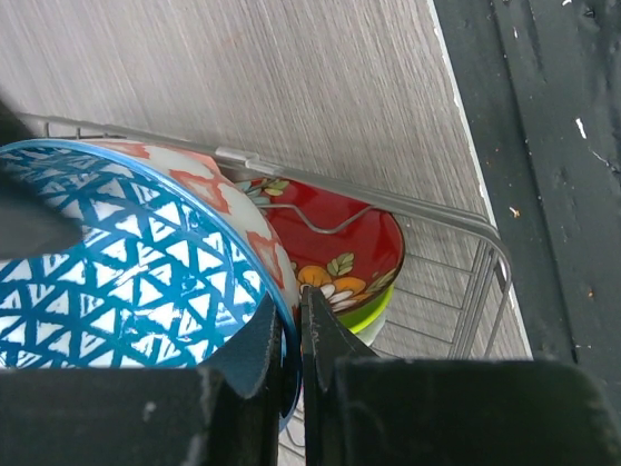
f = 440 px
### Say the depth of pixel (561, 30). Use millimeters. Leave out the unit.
246

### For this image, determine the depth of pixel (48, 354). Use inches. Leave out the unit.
6.5

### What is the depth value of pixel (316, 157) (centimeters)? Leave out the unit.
34.8

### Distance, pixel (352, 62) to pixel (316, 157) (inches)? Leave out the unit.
3.0

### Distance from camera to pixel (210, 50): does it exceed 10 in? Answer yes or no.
Yes.

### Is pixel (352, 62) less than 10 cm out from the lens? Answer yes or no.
No.

